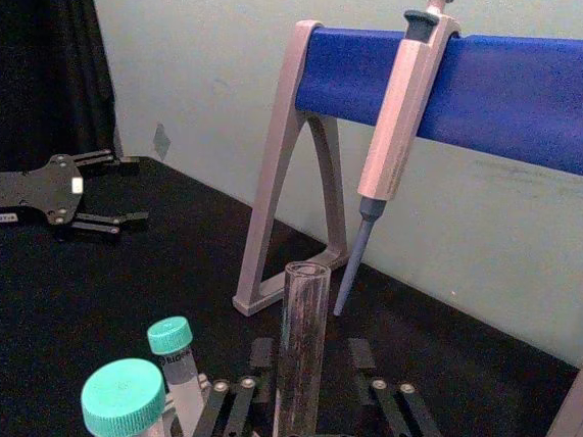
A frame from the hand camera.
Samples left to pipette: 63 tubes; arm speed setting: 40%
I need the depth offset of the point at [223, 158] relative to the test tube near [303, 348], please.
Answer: The gap is 536 millimeters.
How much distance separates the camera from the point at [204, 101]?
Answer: Roughly 665 millimeters.
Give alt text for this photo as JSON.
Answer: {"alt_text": "A robot gripper's view of a clear tube, teal-capped tubes and a pipette hanging on a blue and grey stand, with another gripper on a black surface"}
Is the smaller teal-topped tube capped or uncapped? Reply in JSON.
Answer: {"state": "capped"}
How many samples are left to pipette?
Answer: There are 63 tubes left to pipette.
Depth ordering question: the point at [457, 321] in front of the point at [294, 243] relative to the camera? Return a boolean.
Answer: true
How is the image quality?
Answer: Grainy, with dim lighting
